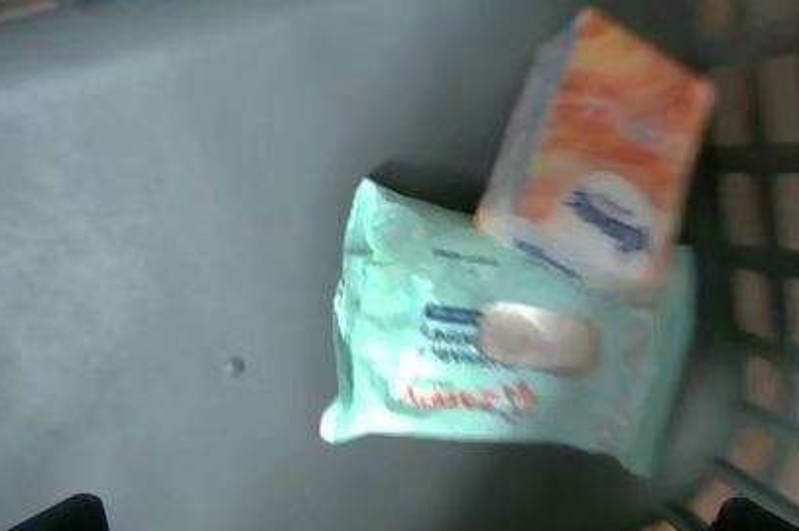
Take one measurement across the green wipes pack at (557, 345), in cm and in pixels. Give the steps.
Real size ≈ 12.4 cm
Endpoints: (335, 309), (681, 365)
Size in pixels = √((681 - 335)² + (365 - 309)²) = 351 px
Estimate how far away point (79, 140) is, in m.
0.188
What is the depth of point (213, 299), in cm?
20.7
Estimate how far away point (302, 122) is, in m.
0.199
